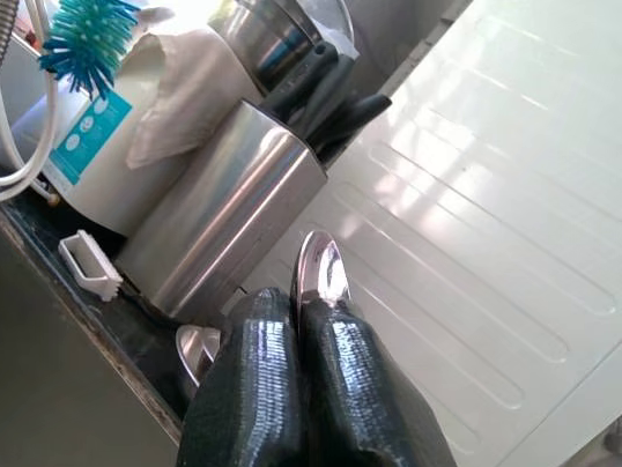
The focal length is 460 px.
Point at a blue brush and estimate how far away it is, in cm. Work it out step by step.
Location: (86, 45)
Endpoints: (50, 28), (123, 55)
Size in pixels = √((123 − 50)² + (55 − 28)²) = 78 px
True size ≈ 5.6 cm
Depth = focal length × true size / size in pixels = 460 × 5.6 / 78 = 33.0 cm
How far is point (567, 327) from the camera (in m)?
0.484
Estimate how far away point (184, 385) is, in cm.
36.2
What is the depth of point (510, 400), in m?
0.496
